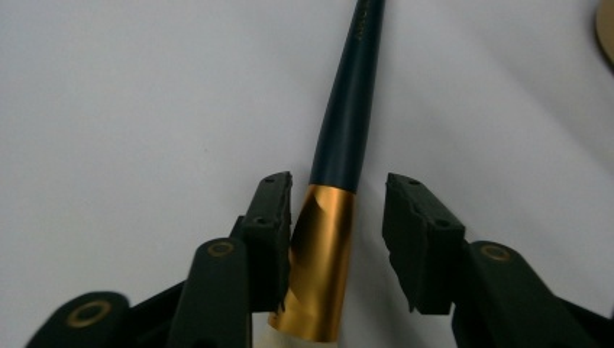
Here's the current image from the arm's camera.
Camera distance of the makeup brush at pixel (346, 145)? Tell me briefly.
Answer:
Along the camera's viewing axis, the makeup brush at pixel (346, 145) is 92 millimetres out.
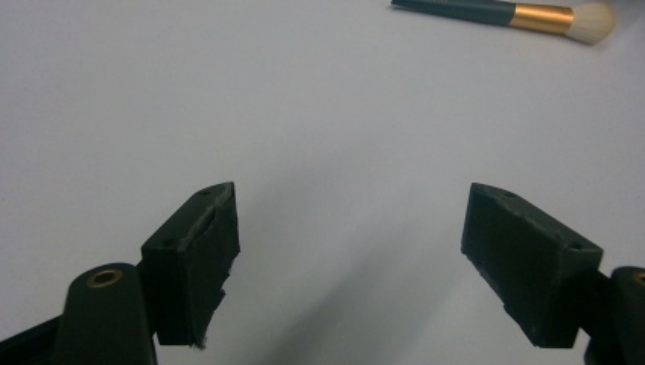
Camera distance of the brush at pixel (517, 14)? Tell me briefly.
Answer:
Along the camera's viewing axis, the brush at pixel (517, 14) is 268 millimetres out.
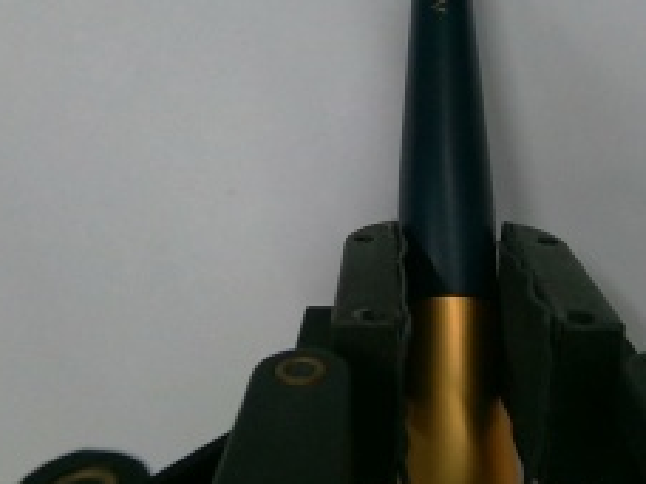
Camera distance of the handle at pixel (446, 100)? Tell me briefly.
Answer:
Along the camera's viewing axis, the handle at pixel (446, 100) is 96 millimetres out.
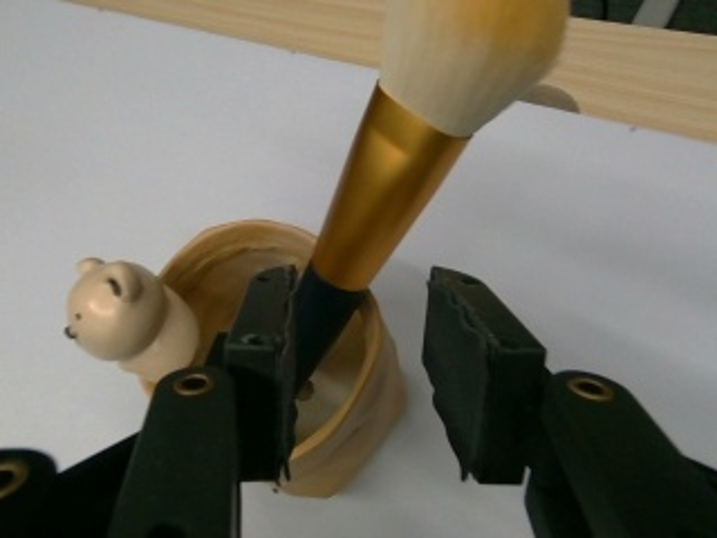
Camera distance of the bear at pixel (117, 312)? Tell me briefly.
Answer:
Along the camera's viewing axis, the bear at pixel (117, 312) is 117 millimetres out.
